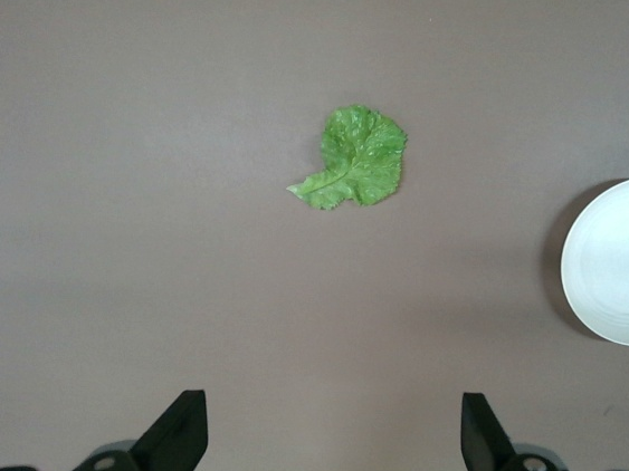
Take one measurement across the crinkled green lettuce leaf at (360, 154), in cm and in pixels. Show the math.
Real span ≈ 14.2 cm
Opposite edges: (331, 208), (383, 115)
Apparent span = sqrt((383 - 331)^2 + (208 - 115)^2) = 107 px
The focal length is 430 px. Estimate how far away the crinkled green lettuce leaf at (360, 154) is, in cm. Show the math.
Depth = focal length * real span / apparent span = 430 * 14.2 / 107 = 57.1 cm
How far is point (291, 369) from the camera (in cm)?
63.6
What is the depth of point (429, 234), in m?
0.60
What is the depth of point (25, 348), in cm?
65.3
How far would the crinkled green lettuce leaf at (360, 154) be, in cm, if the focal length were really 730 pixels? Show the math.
Depth = focal length * real span / apparent span = 730 * 14.2 / 107 = 96.9 cm
